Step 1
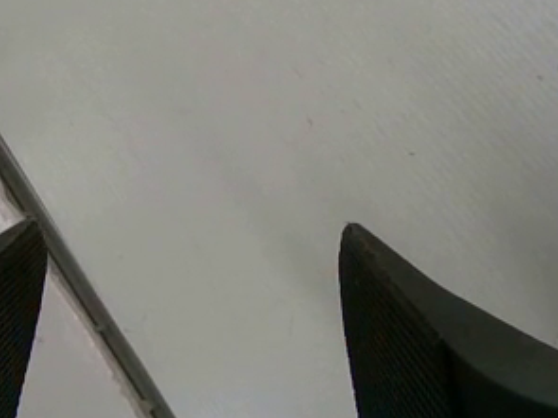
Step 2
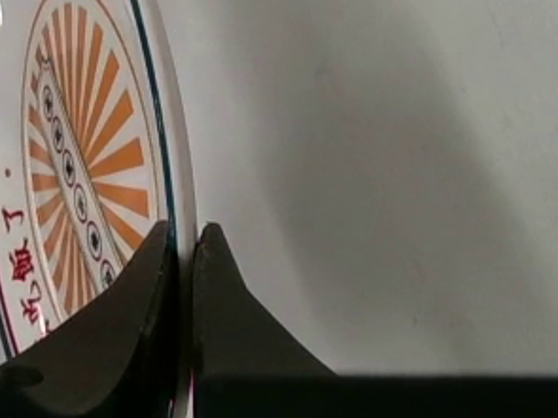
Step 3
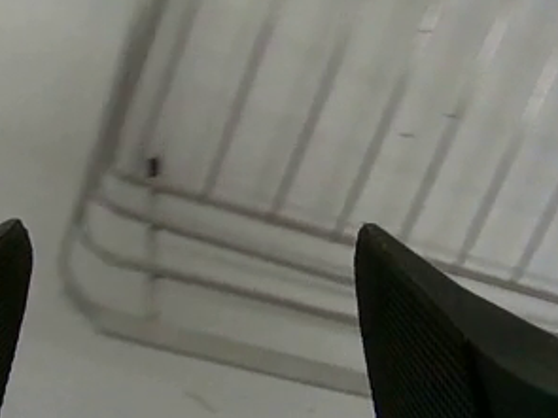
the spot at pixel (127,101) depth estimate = 30.2 cm
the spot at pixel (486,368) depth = 8.2 cm
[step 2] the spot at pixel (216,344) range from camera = 8.7 cm
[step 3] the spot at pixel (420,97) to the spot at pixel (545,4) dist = 6.7 cm
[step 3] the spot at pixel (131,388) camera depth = 35.6 cm
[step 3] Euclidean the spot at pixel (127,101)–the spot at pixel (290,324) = 13.4 cm
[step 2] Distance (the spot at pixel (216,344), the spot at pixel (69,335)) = 1.8 cm
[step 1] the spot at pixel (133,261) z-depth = 44.2 cm
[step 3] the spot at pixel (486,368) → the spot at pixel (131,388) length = 29.7 cm
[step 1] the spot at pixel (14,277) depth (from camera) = 12.5 cm
